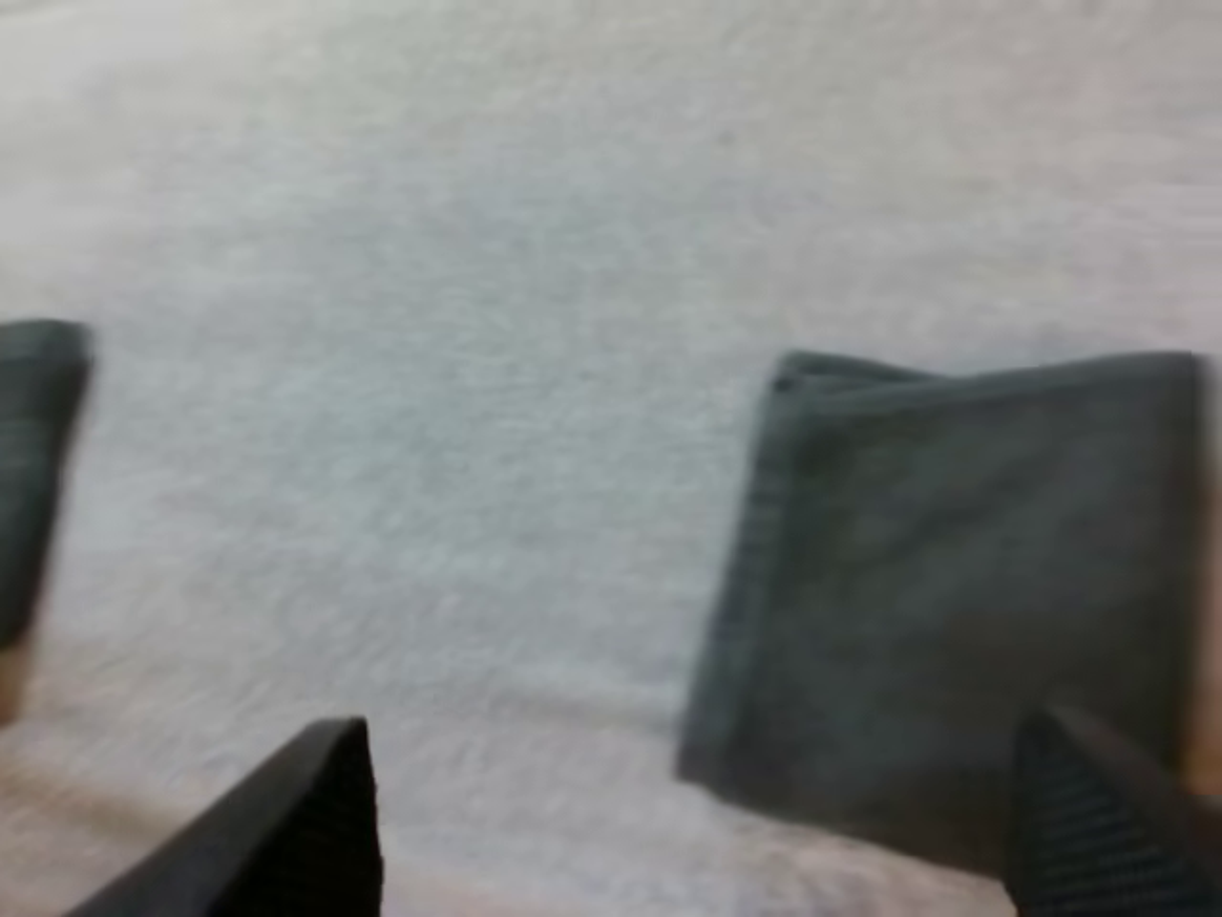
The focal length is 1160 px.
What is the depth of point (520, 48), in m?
0.464
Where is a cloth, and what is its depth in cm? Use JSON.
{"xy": [965, 549], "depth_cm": 34.2}
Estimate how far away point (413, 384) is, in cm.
43.3
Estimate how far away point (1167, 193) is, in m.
0.357
